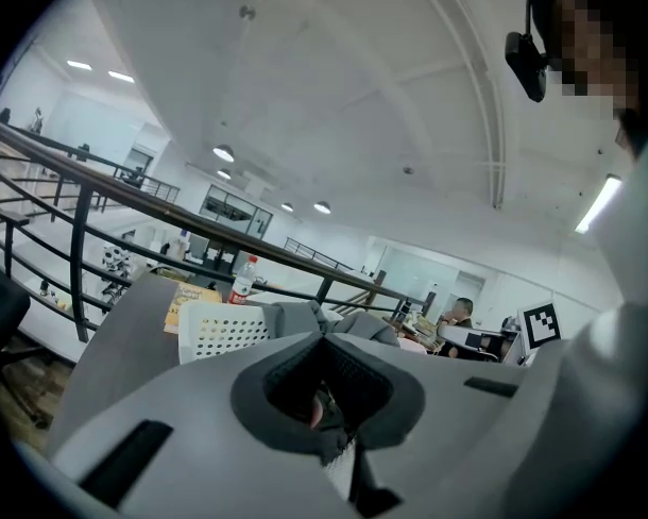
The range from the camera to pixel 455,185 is 283 centimetres.
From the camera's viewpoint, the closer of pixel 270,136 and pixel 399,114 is pixel 399,114.
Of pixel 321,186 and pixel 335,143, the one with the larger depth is pixel 321,186.
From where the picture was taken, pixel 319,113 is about 251 centimetres away.
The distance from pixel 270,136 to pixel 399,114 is 318 centimetres.
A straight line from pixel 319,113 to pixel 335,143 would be 82 centimetres long.
